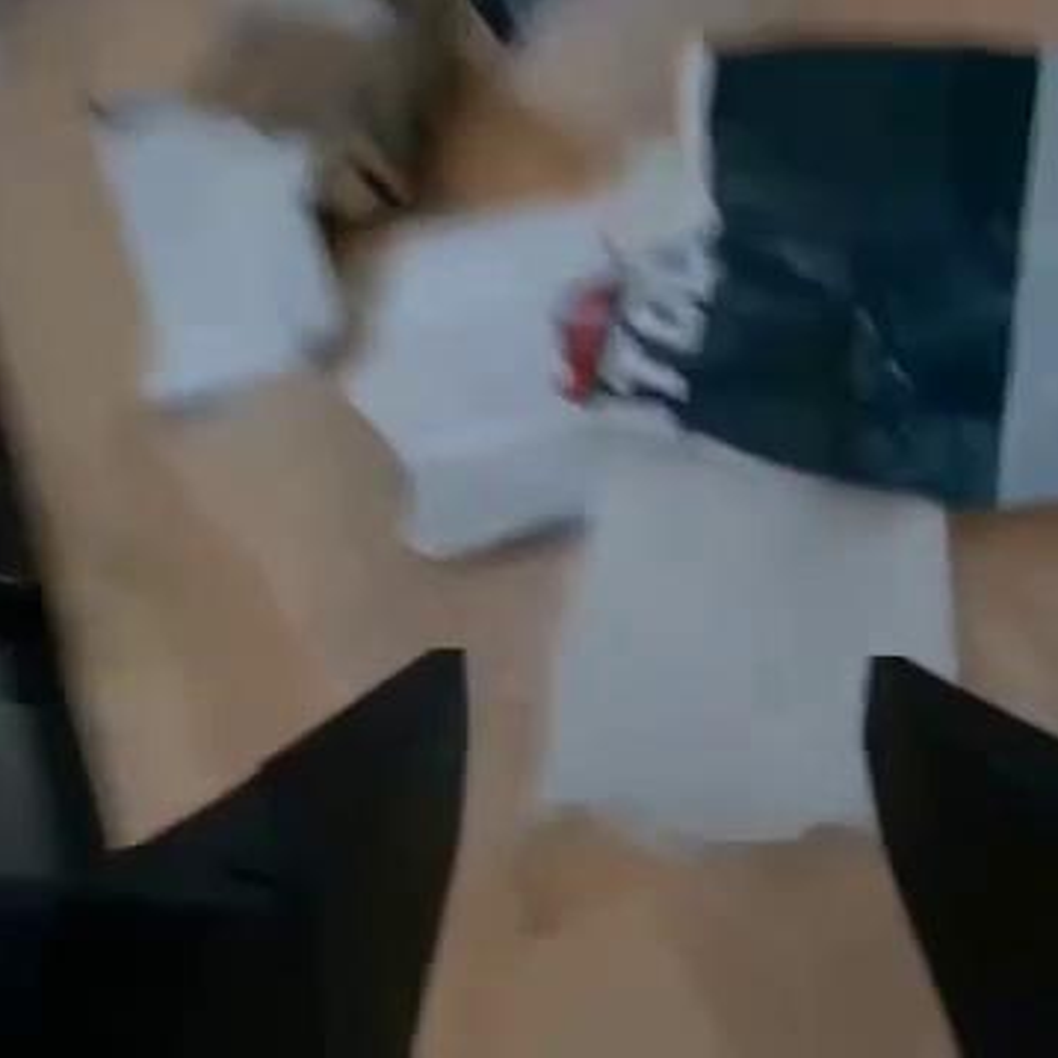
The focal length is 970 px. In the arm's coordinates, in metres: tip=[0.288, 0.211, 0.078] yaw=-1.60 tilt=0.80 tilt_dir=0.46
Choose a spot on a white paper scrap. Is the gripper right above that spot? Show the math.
White paper scrap: pixel (740, 660)
Spot straight below the gripper: (788, 745)
Gap right in the picture ≈ -0.007 m
Gap up in the picture ≈ 0.015 m
Picture right, in the arm's axes = (cos(yaw), sin(yaw)) = (cos(-1.60), sin(-1.60)) = (-0.029, -1.000)
Picture up, in the arm's axes = (-sin(yaw), cos(yaw)) = (1.000, -0.029)
Move = gap right × picture right + gap up × picture up = -0.007 × (-0.029, -1.000) + 0.015 × (1.000, -0.029) = (0.015, 0.007) m
New position = tip + move = (0.288, 0.211) + (0.015, 0.007) = (0.303, 0.218) m
Distance to move = √(0.015² + 0.007²) = 0.017 m
Lined up (within 0.02 m)? 0.017 < 0.02, so yes
